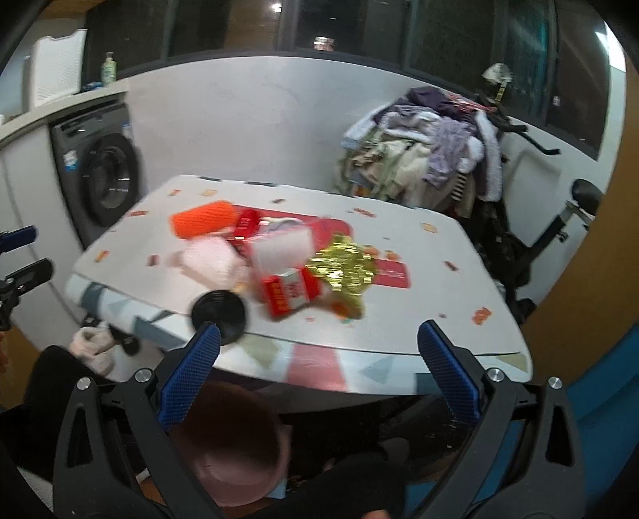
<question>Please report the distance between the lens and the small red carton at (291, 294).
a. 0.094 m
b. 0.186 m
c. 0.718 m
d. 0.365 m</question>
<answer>d</answer>
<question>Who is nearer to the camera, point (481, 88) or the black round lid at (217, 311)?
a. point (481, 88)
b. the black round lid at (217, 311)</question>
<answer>b</answer>
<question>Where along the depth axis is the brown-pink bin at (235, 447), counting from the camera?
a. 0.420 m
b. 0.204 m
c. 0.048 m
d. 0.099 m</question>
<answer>a</answer>
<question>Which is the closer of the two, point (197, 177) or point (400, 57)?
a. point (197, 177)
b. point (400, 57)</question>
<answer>a</answer>
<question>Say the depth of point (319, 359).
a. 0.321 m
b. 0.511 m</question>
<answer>a</answer>
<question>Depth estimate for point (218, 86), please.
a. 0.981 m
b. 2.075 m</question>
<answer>a</answer>
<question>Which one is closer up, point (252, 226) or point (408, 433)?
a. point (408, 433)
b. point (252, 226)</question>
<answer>b</answer>
